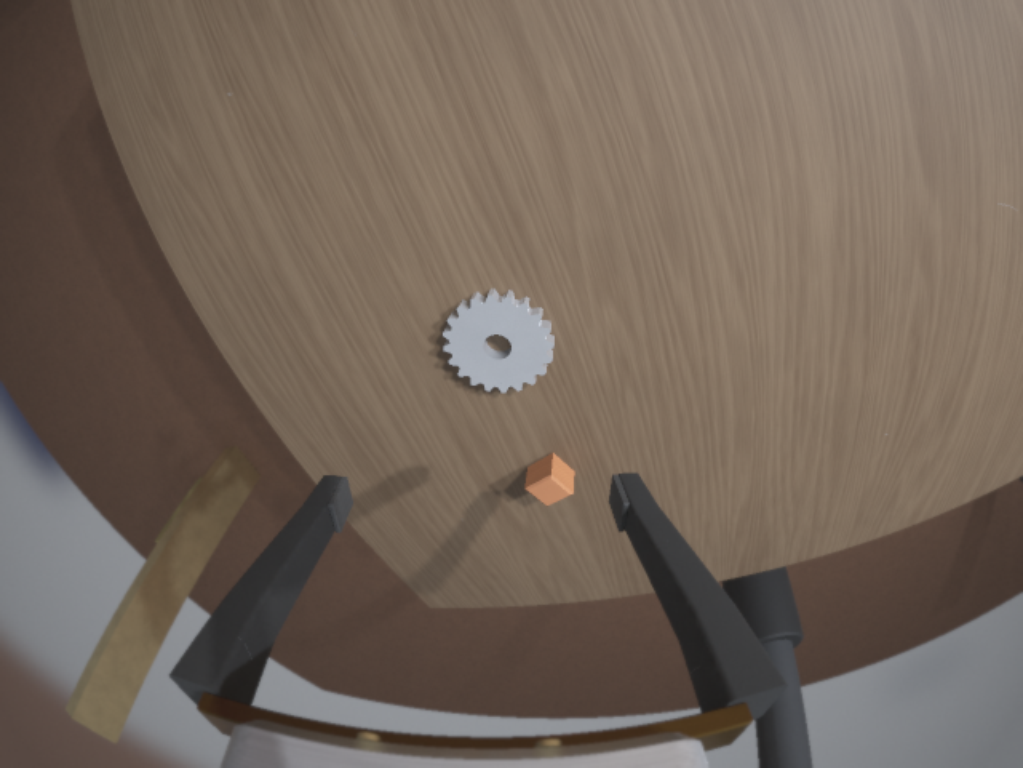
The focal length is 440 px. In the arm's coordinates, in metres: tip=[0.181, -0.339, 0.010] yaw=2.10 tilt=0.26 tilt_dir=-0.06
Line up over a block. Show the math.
Block: pixel (550, 479)
Going straight down, the gripper lands at: (507, 369)
Error right in the picture ≈ 0.027 m
Error up in the picture ≈ -0.066 m
Picture right, in the arm's axes = (cos(yaw), sin(yaw)) = (cos(2.10), sin(2.10)) = (-0.505, 0.863)
Picture up, in the arm's axes = (-sin(yaw), cos(yaw)) = (-0.863, -0.505)
Move = error right × picture right + error up × picture up = 0.027 × (-0.505, 0.863) + (-0.066) × (-0.863, -0.505) = (0.043, 0.057) m
Target = tip + move = (0.181, -0.339) + (0.043, 0.057) = (0.224, -0.282) m
Distance to move = √(0.043² + 0.057²) = 0.071 m
Lined up before the move (within 0.02 m)? 0.071 ≥ 0.02, so no
